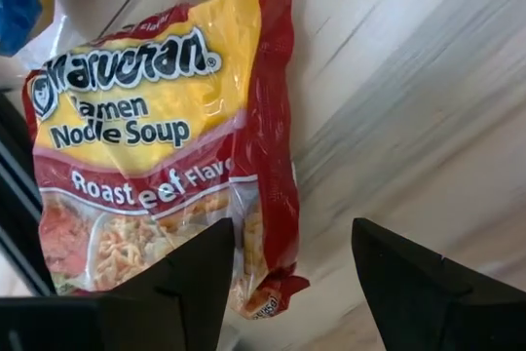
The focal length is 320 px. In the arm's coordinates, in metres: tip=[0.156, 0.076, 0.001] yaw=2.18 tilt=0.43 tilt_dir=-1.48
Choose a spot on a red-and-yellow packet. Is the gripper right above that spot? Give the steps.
Red-and-yellow packet: at (159, 146)
Where the gripper would land: (292, 233)
Offset right in the image ≈ -0.043 m
Offset up in the image ≈ 0.030 m
Image right, in the arm's axes = (cos(yaw), sin(yaw)) = (cos(2.18), sin(2.18)) = (-0.572, 0.820)
Image up, in the arm's axes = (-sin(yaw), cos(yaw)) = (-0.820, -0.572)
Move = offset right × image right + offset up × image up = -0.043 × (-0.572, 0.820) + 0.030 × (-0.820, -0.572) = (0.000, -0.052) m
Goal = tip + move = (0.156, 0.076) + (0.000, -0.052) = (0.156, 0.024) m
Distance to move = √(0.000² + (-0.052)²) = 0.052 m
Lined up (within 0.02 m)? 0.052 ≥ 0.02, so no
